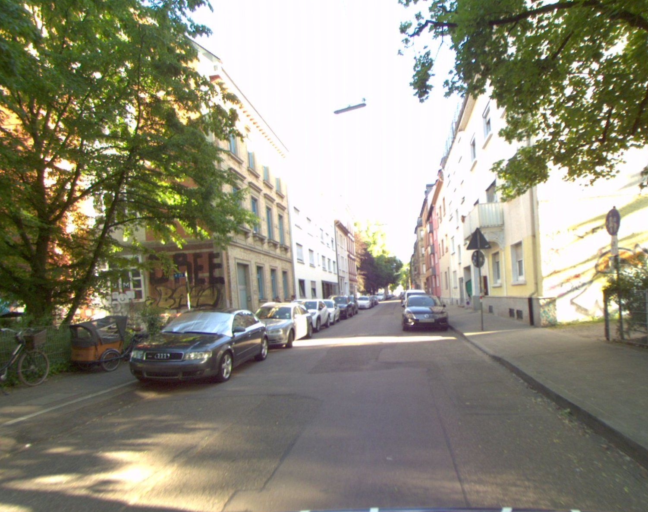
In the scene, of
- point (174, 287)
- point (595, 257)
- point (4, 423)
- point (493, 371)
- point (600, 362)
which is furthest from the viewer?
point (174, 287)

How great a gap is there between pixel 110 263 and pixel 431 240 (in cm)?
4380

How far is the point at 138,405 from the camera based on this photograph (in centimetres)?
714

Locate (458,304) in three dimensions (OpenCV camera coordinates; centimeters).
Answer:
(1090, 380, 3010)

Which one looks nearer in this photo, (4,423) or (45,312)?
(4,423)

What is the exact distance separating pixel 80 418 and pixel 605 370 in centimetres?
873

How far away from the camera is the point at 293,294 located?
27.7 m

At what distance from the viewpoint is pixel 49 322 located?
40.6 feet

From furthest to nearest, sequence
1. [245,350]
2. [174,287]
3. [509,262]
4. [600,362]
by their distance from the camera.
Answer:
[174,287] → [509,262] → [245,350] → [600,362]

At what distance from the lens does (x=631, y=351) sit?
7.17 m

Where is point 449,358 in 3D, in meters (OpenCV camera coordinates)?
(3.25, 2.62, 9.50)

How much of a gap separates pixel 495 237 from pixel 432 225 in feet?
106

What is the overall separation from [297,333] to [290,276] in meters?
14.0

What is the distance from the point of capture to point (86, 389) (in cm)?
842

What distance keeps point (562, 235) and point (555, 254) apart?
25.1 inches

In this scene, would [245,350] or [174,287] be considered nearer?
[245,350]

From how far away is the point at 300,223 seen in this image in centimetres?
3211

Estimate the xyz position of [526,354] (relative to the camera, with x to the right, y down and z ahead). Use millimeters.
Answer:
(4877, 2337, 8661)

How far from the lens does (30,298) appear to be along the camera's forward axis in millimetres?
11870

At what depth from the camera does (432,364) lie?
8.85 meters

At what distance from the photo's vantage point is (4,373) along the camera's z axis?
784 cm

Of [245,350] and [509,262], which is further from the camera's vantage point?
[509,262]

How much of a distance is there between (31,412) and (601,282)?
14187mm
